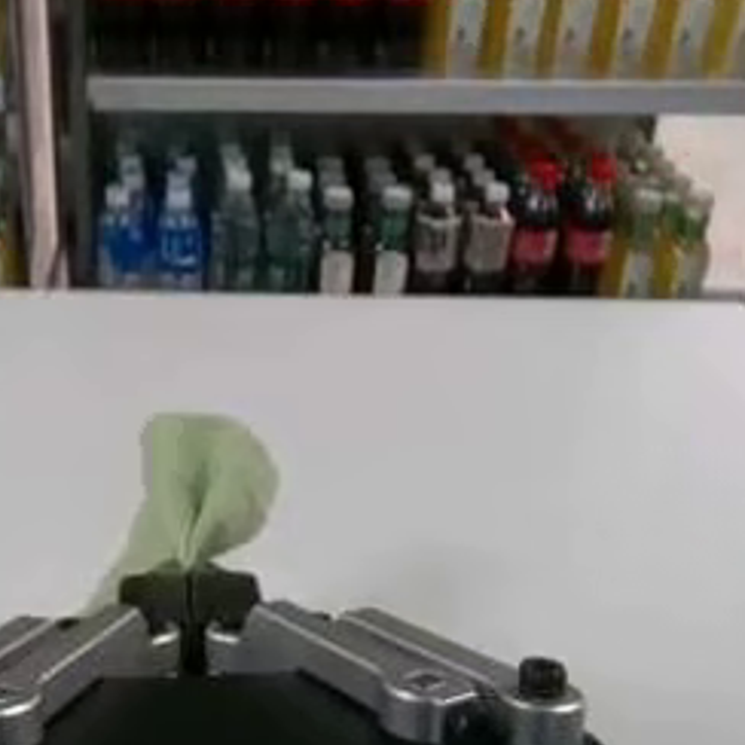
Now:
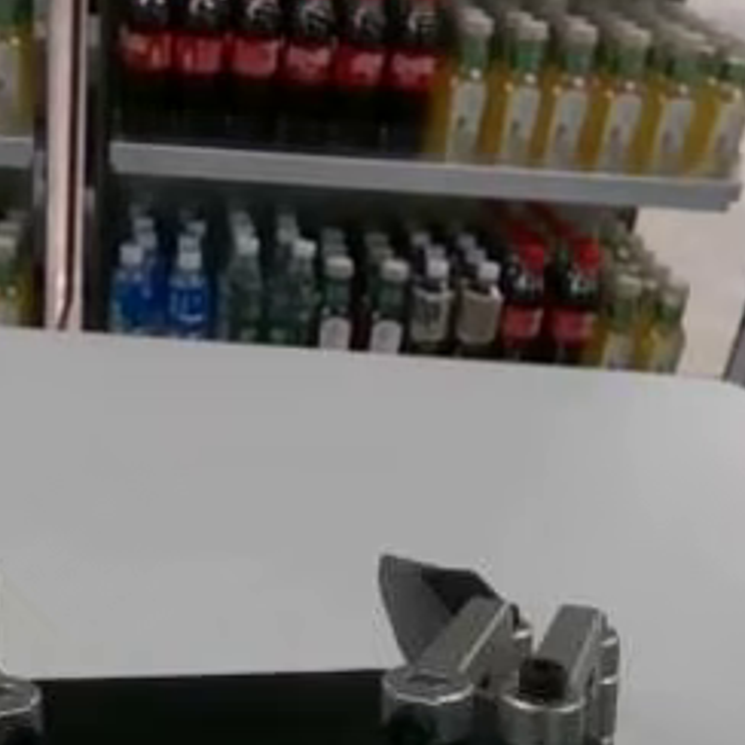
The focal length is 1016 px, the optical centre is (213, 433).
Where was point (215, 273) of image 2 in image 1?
[207, 211]
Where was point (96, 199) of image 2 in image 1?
[76, 140]
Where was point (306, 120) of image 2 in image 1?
[295, 41]
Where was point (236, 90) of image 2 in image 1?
[217, 12]
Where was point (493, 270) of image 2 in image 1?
[502, 191]
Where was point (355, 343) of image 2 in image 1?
[359, 279]
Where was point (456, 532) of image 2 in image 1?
[444, 503]
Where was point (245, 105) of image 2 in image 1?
[228, 29]
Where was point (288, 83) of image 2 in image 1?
[273, 2]
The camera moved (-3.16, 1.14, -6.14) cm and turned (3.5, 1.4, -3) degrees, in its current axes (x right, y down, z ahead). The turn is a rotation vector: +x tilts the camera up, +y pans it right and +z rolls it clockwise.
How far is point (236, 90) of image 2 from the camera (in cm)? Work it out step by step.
In image 1: (217, 12)
Lens distortion: small
With the camera's turn undone = (217, 12) rotated by (-3.5, -1.4, 3) degrees = (212, 83)
Shift in x = 212 - 236 = -24 px
Pixels from centre = 212 - 213 = -1 px
Depth = (focal length × move right - pixels from centre × move ahead) / shift = (1016 × (-3.16) - (-1) × (-6.14)) / (-24) = (-3210.56 - 6.14) / (-24) = -3216.7 / (-24) = 134.0 cm
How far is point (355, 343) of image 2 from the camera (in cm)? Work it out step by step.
In image 1: (359, 279)
Lens distortion: small
With the camera's turn undone = (359, 279) rotated by (-3.5, -1.4, 3) degrees = (339, 349)
Shift in x = 339 - 355 = -16 px
Pixels from centre = 339 - 213 = 126 px
Depth = (focal length × move right - pixels from centre × move ahead) / shift = (1016 × (-3.16) - 126 × (-6.14)) / (-16) = (-3210.56 - (-773.64)) / (-16) = -2436.92 / (-16) = 152.3 cm
